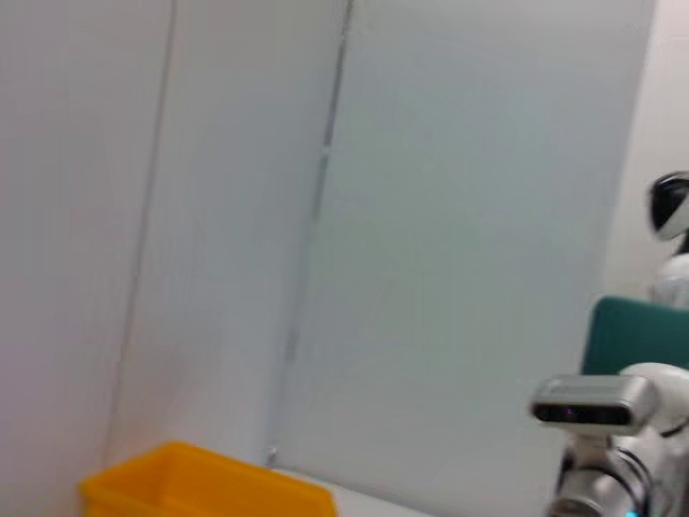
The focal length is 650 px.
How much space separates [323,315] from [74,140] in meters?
0.539

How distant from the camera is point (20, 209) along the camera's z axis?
1.504 ft

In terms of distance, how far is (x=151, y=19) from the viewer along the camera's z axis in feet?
1.804

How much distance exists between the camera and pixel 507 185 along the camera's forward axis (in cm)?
88.7

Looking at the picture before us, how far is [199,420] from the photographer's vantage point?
768 mm

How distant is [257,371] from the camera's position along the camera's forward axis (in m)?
0.893

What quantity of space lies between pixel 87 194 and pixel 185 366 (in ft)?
0.842

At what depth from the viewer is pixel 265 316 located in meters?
0.881

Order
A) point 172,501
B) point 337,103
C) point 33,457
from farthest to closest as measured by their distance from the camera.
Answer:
point 337,103 > point 172,501 > point 33,457

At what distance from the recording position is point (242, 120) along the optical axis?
722 mm

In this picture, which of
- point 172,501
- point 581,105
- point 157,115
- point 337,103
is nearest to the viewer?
point 157,115

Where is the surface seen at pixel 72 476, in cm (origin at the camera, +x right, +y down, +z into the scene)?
(-22.5, 18.4, 56.5)

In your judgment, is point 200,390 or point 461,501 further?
point 461,501

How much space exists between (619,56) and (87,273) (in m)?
0.690

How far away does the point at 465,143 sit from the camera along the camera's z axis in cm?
90.3

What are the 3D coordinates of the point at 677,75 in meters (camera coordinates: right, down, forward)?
(1.200, -0.653, 2.329)

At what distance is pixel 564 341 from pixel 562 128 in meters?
0.280

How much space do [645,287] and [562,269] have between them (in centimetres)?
171.1

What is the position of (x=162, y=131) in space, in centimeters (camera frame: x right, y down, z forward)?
(-15.7, -11.6, 59.2)

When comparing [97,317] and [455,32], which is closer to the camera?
[97,317]

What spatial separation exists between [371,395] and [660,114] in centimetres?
191.9

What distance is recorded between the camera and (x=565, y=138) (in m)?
0.862

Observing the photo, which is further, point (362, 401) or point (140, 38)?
point (362, 401)
